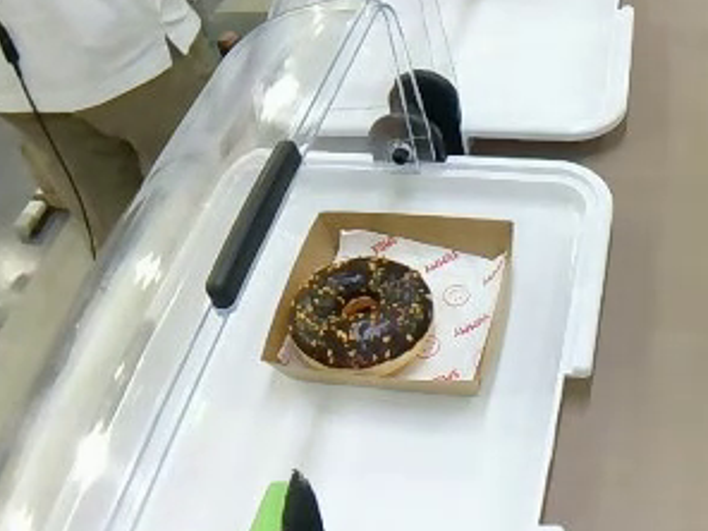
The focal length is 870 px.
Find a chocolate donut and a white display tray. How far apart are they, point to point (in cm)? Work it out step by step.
Chocolate donut: at (362, 319), depth ~ 54.5 cm
White display tray: at (429, 481), depth ~ 48.0 cm
Offset in the image plane ~ 9.8 cm
Depth offset = 54.5 - 48.0 = 6.5 cm
Total distance = sqrt(offset in the image plane**2 + depth offset**2) = sqrt(9.8**2 + 6.5**2) = 11.8 cm
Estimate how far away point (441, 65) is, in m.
0.68
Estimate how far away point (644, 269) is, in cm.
58.5
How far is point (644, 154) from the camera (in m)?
0.66
